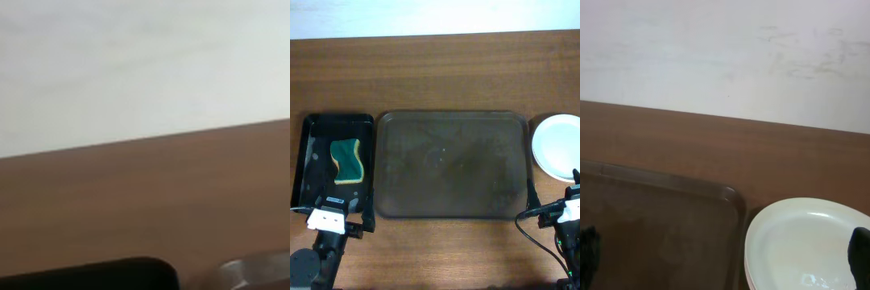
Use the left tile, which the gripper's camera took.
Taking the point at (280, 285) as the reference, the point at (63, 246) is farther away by 0.081 m.
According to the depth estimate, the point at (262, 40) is 0.619 m from the camera.
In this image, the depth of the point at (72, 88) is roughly 0.614 m.
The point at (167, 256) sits 0.433 m from the camera.
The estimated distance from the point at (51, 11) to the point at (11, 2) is 0.036 m.
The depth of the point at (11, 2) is 0.577 m.
